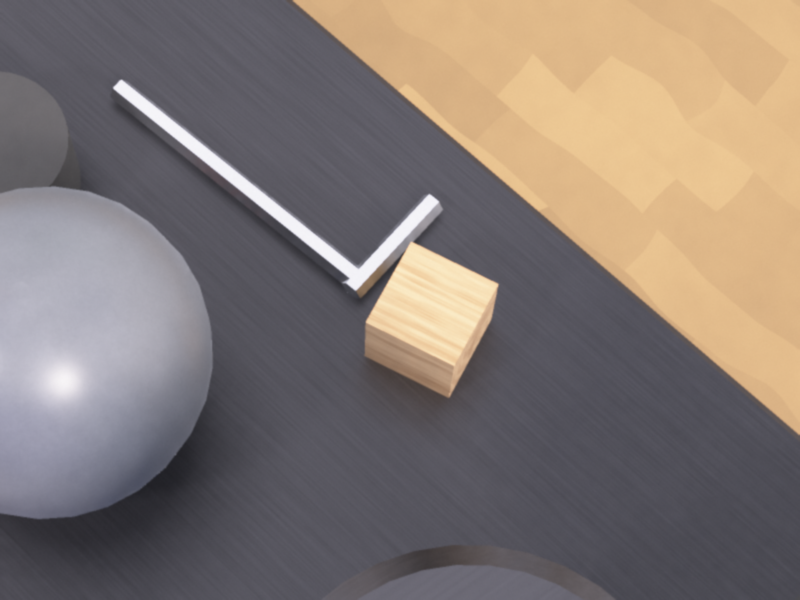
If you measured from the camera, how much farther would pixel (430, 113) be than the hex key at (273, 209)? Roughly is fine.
102 cm
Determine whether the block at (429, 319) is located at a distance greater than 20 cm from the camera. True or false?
True
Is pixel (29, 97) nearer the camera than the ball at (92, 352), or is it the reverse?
The ball at (92, 352)
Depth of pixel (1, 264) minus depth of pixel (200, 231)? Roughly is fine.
-8 cm
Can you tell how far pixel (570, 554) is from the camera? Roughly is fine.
40 cm
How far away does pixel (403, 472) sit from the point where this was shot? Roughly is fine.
41 cm
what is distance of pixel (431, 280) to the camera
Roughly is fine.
40 cm
